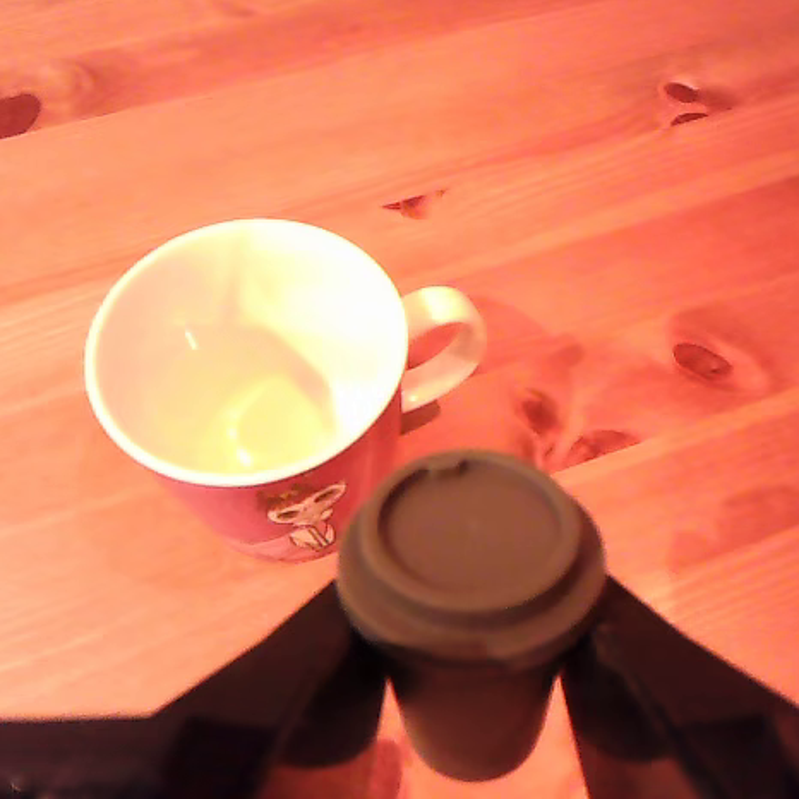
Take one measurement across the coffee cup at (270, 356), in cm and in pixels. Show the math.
Physical size ≈ 8.3 cm
Edges: (171, 489), (355, 245)
Apparent size = √((355 − 171)² + (489 − 245)²) = 306 px
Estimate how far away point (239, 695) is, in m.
0.081
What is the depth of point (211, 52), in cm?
37.8
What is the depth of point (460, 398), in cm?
28.8
